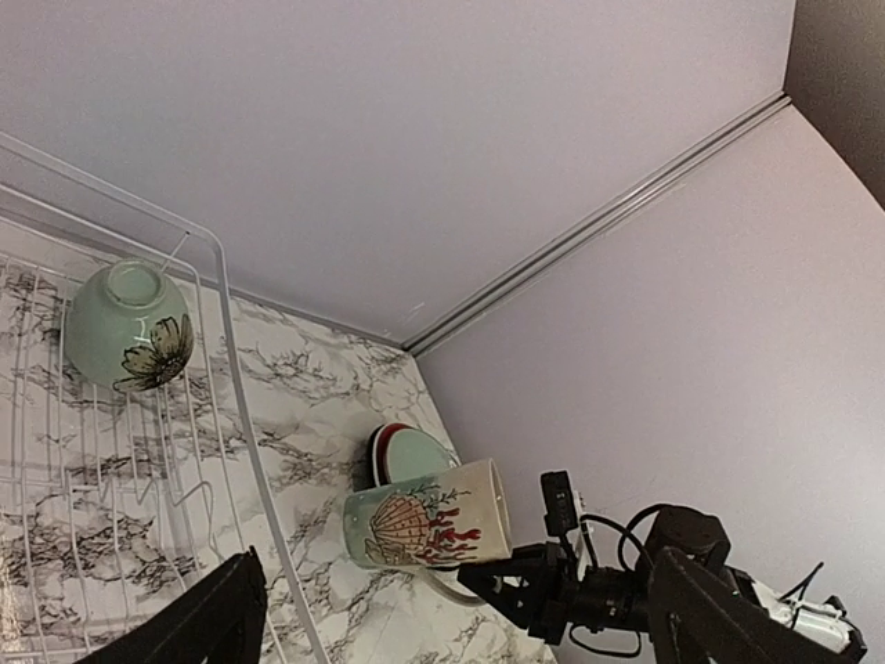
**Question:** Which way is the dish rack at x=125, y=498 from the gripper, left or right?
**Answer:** Left, that's it.

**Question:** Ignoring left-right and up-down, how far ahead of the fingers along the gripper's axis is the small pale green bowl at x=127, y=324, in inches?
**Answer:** The small pale green bowl at x=127, y=324 is 8.0 inches ahead.

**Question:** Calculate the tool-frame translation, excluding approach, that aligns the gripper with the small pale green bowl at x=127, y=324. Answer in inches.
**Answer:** The sideways and vertical offset from the gripper's axis to the small pale green bowl at x=127, y=324 is 9.5 inches left and 0.8 inches down.

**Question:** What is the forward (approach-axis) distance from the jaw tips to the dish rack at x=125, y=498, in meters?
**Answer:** About 0.148 meters.

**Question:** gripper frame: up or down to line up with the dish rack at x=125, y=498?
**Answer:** In gripper coordinates, the vertical direction toward the dish rack at x=125, y=498 is down.

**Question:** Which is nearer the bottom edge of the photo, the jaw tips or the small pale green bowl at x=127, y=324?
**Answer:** The jaw tips are closer to the bottom edge than the small pale green bowl at x=127, y=324.

